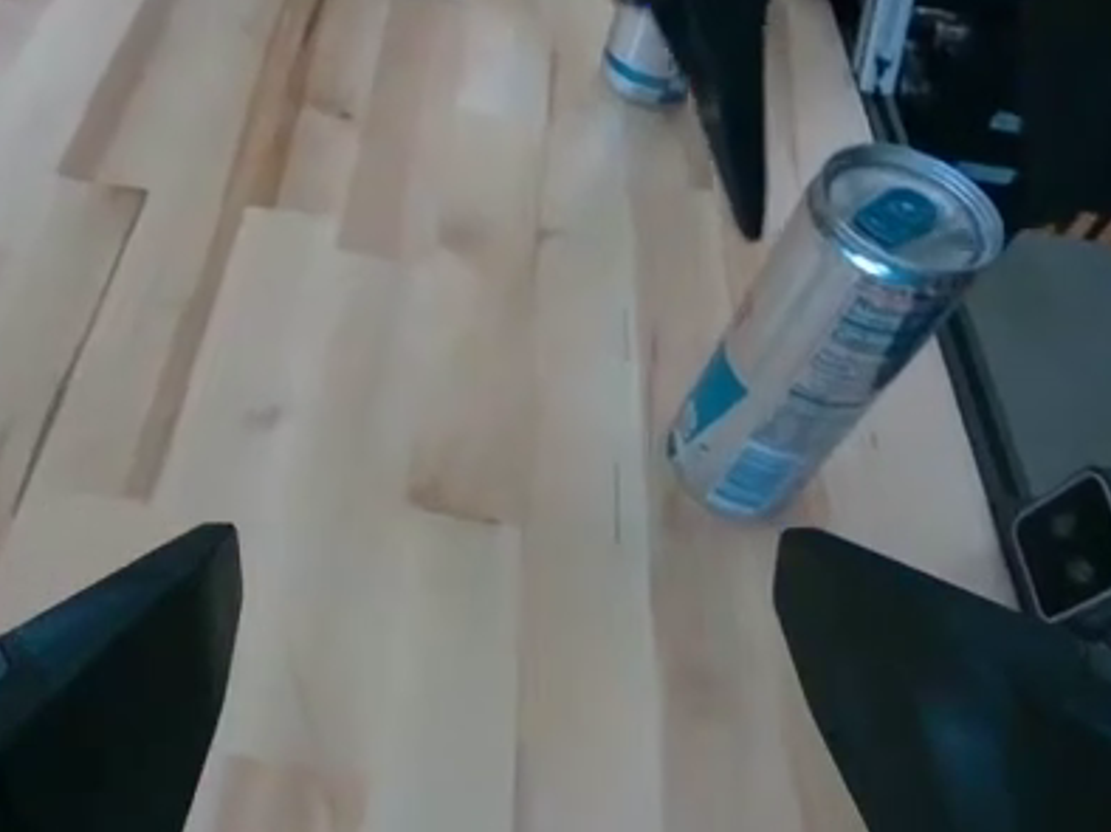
Q1. camera to the can at column 886, row 243 distance pls
A rough figure will do.
A1. Roughly 25 cm

Q2. how wide would u say the can at column 886, row 243 is
A rough figure will do.
A2. Roughly 5 cm

Q3. wondering how long the can at column 886, row 243 is
A rough figure will do.
A3. Roughly 14 cm

